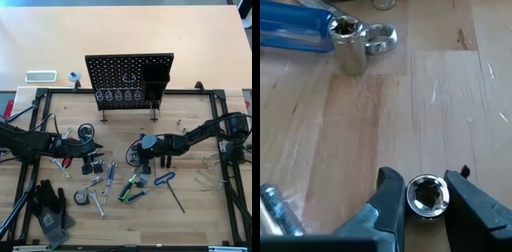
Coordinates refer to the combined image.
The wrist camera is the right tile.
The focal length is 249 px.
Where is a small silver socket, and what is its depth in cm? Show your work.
Position in the image: (426, 195)
Opposite edges: (427, 174), (427, 218)
Apparent size = 218 - 174 = 44 px
Physical size ≈ 1.6 cm
Distance = focal length · physical size / apparent size = 249 · 1.6 / 44 = 9.1 cm
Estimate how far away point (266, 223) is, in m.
0.09
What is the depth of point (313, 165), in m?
0.12
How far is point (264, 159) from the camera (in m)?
0.12
